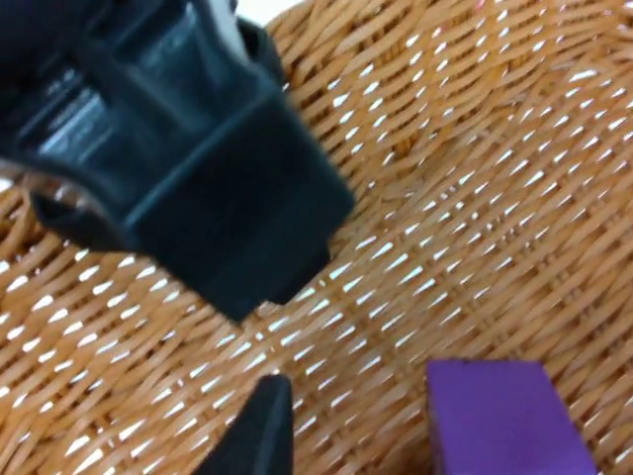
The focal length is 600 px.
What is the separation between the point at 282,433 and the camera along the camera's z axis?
0.095 meters

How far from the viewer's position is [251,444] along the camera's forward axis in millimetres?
87
